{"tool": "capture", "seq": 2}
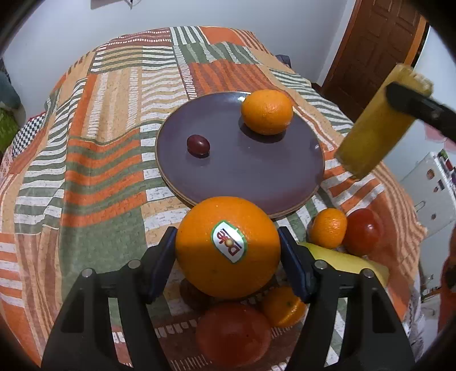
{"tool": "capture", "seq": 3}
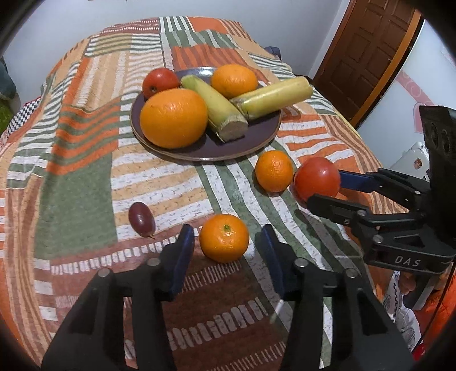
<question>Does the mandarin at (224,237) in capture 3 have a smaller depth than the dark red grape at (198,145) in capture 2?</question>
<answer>yes</answer>
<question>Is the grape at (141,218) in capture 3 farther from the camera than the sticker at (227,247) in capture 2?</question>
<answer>yes</answer>
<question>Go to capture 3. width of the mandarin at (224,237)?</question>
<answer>approximately 3.4 cm</answer>
